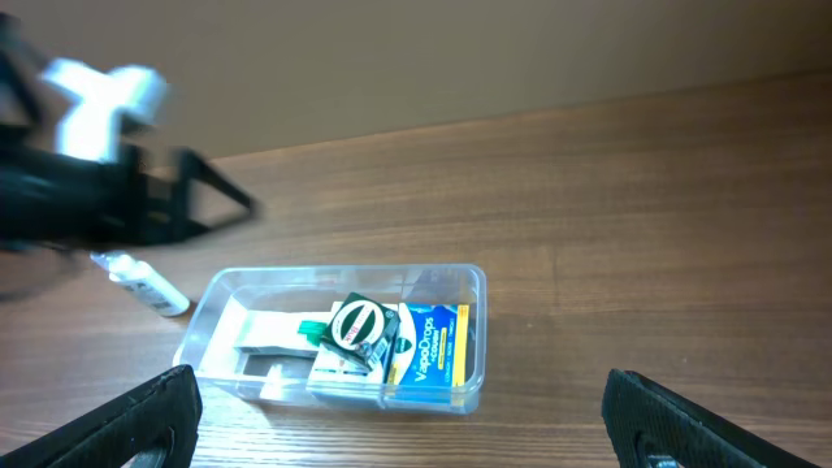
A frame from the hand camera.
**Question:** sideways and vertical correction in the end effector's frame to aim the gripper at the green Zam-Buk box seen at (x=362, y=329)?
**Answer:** 5.4 cm left / 20.2 cm down

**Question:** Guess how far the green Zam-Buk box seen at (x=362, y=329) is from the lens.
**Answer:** 43.7 cm

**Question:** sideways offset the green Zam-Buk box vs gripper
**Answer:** 5.4 cm left

